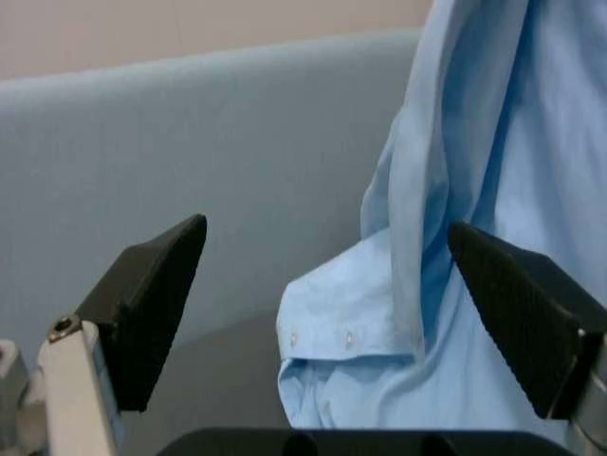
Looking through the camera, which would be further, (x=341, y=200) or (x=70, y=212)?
(x=341, y=200)

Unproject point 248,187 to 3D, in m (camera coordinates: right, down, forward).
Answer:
(-0.094, -0.058, 0.560)

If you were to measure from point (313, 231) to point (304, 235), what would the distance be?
0.064 ft

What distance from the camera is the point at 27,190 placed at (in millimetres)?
439

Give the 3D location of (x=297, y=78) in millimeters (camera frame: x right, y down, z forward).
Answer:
(-7, -208, 563)

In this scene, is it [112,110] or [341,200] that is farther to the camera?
[341,200]

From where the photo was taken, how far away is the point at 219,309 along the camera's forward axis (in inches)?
22.83

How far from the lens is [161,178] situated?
0.503m

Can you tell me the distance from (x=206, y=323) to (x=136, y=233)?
17.3cm

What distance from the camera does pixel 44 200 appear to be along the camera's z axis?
1.472 feet

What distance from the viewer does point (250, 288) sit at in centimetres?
59.7

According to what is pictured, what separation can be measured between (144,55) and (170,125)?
0.162m

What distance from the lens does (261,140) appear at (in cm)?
55.4

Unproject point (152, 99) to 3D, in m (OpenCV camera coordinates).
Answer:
(-0.234, -0.154, 0.481)

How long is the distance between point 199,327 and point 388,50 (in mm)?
551

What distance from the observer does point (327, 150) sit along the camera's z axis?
1.999ft

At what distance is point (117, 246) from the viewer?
49.5 centimetres

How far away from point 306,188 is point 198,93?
0.762 ft

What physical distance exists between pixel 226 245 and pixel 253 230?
0.179 feet

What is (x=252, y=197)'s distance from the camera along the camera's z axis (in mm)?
566
